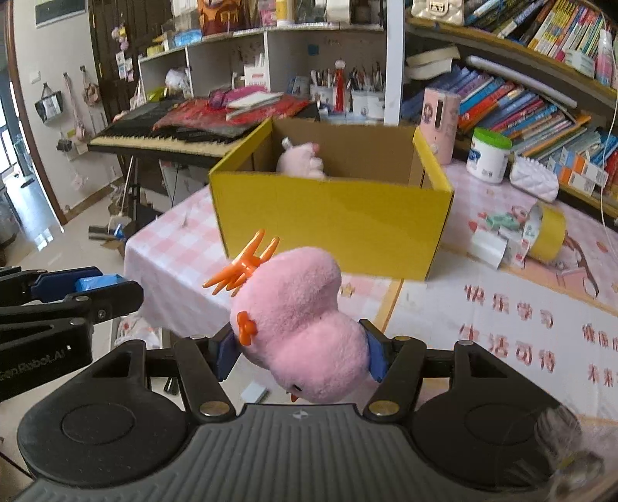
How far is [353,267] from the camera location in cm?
31.3

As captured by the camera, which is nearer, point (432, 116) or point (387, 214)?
point (387, 214)

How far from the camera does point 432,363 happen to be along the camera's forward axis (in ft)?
0.268

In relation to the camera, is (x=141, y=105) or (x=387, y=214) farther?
(x=141, y=105)

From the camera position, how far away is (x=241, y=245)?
0.326 m

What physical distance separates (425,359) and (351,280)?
23.4 centimetres

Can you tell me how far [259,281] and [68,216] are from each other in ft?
8.639

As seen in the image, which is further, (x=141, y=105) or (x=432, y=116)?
(x=141, y=105)

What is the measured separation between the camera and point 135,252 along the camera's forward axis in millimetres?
375

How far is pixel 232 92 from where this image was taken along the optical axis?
0.806 meters

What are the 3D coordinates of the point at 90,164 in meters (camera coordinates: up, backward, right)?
(0.776, -1.891, -1.767)

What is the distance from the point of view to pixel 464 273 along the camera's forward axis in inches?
12.41

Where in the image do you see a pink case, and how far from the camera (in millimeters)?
(440,120), 489 millimeters

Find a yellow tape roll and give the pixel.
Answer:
(547, 230)

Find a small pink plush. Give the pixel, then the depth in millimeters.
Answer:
(301, 158), 401 millimeters

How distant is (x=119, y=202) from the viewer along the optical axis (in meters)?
1.320

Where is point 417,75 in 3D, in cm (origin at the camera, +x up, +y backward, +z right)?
(43.6, -55.3, 28.7)

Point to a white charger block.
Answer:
[487,247]

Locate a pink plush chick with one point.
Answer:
(297, 317)

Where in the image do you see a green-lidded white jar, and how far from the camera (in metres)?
[489, 155], 0.462 metres

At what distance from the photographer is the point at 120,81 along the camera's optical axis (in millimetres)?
1513

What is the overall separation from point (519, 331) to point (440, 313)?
10.4 cm

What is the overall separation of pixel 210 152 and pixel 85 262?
149.9 cm
